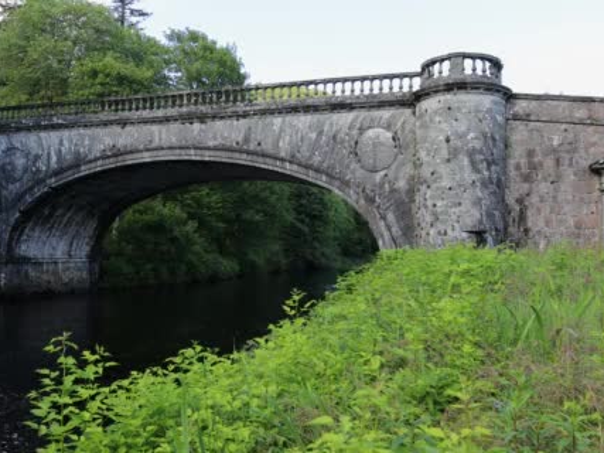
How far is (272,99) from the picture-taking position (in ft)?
53.0

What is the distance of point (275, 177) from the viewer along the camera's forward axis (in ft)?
62.8

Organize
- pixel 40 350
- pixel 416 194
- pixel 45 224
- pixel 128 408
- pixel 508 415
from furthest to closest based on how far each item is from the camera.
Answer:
pixel 45 224 > pixel 416 194 > pixel 40 350 > pixel 128 408 > pixel 508 415

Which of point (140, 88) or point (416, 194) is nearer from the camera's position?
point (416, 194)

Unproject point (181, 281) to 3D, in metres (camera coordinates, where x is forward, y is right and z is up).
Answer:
(27.20, -5.55, -2.51)

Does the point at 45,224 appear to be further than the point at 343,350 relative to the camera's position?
Yes

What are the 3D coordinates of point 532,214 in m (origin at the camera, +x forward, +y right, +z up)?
(13.48, 5.21, 0.27)

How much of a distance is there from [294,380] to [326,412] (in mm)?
580

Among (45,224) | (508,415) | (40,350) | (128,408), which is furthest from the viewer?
(45,224)

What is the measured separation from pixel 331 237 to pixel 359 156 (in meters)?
30.1

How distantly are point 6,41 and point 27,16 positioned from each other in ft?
5.05

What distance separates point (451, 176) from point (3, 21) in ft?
102

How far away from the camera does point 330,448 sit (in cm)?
231

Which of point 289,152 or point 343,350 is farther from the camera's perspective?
point 289,152

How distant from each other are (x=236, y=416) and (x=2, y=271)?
1976 cm

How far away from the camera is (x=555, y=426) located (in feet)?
7.73

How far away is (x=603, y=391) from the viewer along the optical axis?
8.80 ft

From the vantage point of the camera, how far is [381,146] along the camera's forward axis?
49.0 ft

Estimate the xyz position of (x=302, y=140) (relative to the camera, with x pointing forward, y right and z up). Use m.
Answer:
(15.75, 0.00, 2.28)

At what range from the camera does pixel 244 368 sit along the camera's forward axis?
3.78m

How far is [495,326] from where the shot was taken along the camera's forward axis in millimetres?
4004

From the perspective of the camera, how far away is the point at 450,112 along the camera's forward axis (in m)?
13.5

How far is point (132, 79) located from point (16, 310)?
36.4ft
